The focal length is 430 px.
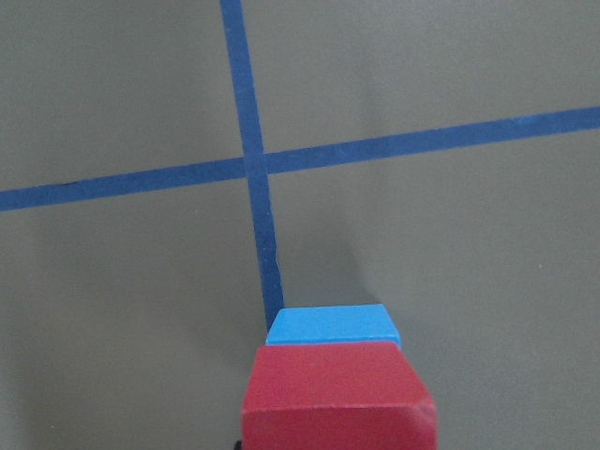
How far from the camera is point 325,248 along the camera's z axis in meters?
0.21

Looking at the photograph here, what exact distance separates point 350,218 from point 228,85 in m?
0.09

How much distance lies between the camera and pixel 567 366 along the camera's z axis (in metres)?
0.21

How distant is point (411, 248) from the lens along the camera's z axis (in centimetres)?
20.8

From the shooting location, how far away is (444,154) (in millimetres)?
205

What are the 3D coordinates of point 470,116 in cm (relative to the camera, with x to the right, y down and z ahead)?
(7.9, -5.1, 20.3)

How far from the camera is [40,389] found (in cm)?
22.5

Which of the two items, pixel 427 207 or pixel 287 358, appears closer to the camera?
pixel 287 358

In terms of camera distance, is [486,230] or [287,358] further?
[486,230]

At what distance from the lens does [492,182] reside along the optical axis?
20.4 centimetres

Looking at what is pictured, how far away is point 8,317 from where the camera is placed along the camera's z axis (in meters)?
0.22

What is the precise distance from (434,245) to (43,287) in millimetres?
197

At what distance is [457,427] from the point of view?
211 mm

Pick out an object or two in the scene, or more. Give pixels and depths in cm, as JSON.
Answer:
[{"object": "blue block", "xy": [329, 325], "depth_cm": 18.0}, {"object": "red block", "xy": [337, 385], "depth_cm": 13.2}]

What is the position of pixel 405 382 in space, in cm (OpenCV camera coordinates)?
(3.2, 4.7, 13.2)

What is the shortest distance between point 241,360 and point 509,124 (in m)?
0.17

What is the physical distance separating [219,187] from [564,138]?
163 millimetres

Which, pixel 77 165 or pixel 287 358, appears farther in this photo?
pixel 77 165
